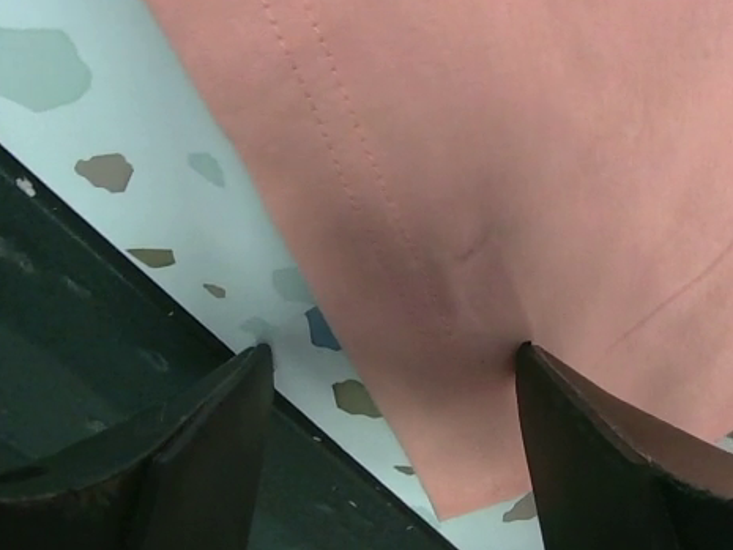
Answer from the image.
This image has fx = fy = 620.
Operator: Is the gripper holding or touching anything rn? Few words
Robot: not clearly, fingers look open
Operator: For this image, determine the depth of the spot at pixel 125,292. Tell me briefly.
Robot: The camera is 14.1 centimetres from the spot at pixel 125,292.
Operator: The spot at 57,341 closer than the spot at pixel 26,24? Return a boolean.
Robot: False
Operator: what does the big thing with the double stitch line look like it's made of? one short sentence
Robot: It looks like soft woven or knit fabric.
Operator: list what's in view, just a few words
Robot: pink cloth, speckled white surface, dark green surface, two dark gripper fingers
Operator: What's the as-the-crow-flies distance from the spot at pixel 26,24 to the spot at 57,341? Tell me briefly.
Robot: Around 7.0 centimetres.
